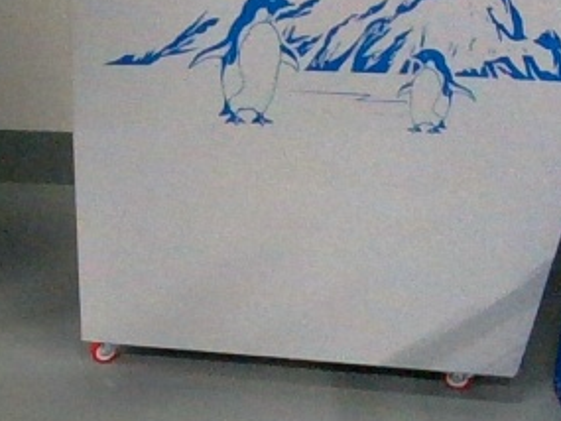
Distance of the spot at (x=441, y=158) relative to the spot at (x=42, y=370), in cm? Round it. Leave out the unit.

53

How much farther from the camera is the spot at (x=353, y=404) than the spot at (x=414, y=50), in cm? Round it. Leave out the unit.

15

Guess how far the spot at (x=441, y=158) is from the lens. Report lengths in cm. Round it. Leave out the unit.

84

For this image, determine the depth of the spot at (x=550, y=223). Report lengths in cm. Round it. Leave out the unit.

88

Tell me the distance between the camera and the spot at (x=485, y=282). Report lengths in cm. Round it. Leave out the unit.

91

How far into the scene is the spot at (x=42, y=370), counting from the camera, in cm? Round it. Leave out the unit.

94

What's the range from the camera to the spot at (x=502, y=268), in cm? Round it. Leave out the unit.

90

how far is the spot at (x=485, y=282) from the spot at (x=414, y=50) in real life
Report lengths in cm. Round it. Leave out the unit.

27

